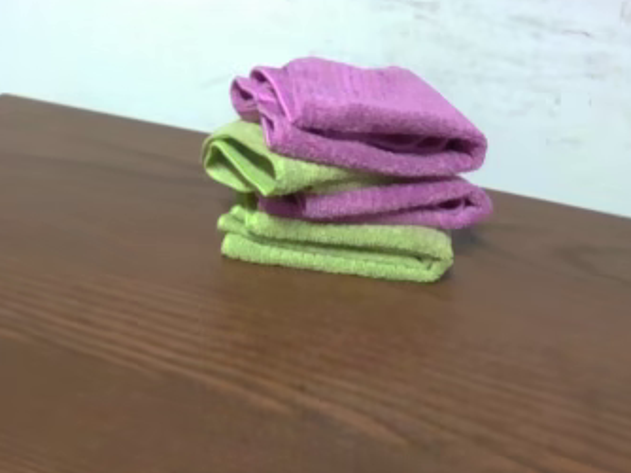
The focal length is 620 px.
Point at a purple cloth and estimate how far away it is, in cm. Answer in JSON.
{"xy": [363, 120], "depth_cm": 37.0}
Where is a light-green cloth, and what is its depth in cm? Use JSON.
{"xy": [384, 252], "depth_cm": 42.7}
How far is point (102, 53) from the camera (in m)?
0.669
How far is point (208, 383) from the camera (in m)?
0.336
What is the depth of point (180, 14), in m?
0.628
